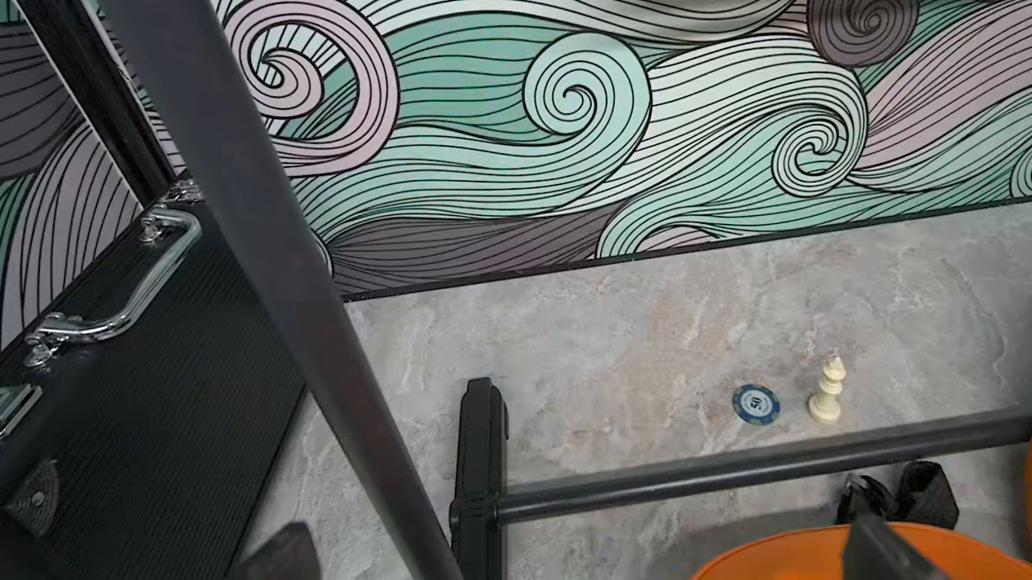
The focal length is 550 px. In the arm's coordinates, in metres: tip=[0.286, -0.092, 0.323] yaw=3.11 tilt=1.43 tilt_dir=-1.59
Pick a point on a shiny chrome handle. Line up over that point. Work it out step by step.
Shiny chrome handle: pixel (158, 275)
Going straight down, the gripper lands: below the picture
Gap right in the picture ≈ -0.272 m
Gap up in the picture ≈ 0.218 m
Picture right, in the arm's axes = (cos(yaw), sin(yaw)) = (cos(3.11), sin(3.11)) = (-1.000, 0.032)
Picture up, in the arm's axes = (-sin(yaw), cos(yaw)) = (-0.032, -1.000)
Move = gap right × picture right + gap up × picture up = -0.272 × (-1.000, 0.032) + 0.218 × (-0.032, -1.000) = (0.265, -0.227) m
Goal = tip + move = (0.286, -0.092) + (0.265, -0.227) = (0.551, -0.319) m
Distance to move = √(0.265² + (-0.227)²) = 0.349 m
Lined up already (within 0.02 m)? 0.349 ≥ 0.02, so no
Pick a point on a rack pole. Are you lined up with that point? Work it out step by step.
Rack pole: pixel (222, 149)
Going straight down, the gripper lands: below the picture
Gap right in the picture ≈ -0.091 m
Gap up in the picture ≈ 0.078 m
Picture right, in the arm's axes = (cos(yaw), sin(yaw)) = (cos(3.11), sin(3.11)) = (-1.000, 0.032)
Picture up, in the arm's axes = (-sin(yaw), cos(yaw)) = (-0.032, -1.000)
Move = gap right × picture right + gap up × picture up = -0.091 × (-1.000, 0.032) + 0.078 × (-0.032, -1.000) = (0.089, -0.081) m
Goal = tip + move = (0.286, -0.092) + (0.089, -0.081) = (0.375, -0.173) m
Distance to move = √(0.089² + (-0.081)²) = 0.120 m
Lined up (within 0.02 m)? 0.120 ≥ 0.02, so no
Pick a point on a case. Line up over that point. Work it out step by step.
Case: pixel (147, 445)
Going straight down, the gripper lands: below the picture
Gap right in the picture ≈ -0.275 m
Gap up in the picture ≈ 0.152 m
Picture right, in the arm's axes = (cos(yaw), sin(yaw)) = (cos(3.11), sin(3.11)) = (-1.000, 0.032)
Picture up, in the arm's axes = (-sin(yaw), cos(yaw)) = (-0.032, -1.000)
Move = gap right × picture right + gap up × picture up = -0.275 × (-1.000, 0.032) + 0.152 × (-0.032, -1.000) = (0.270, -0.161) m
Goal = tip + move = (0.286, -0.092) + (0.270, -0.161) = (0.556, -0.253) m
Distance to move = √(0.270² + (-0.161)²) = 0.314 m
Lined up already (within 0.02 m)? 0.314 ≥ 0.02, so no
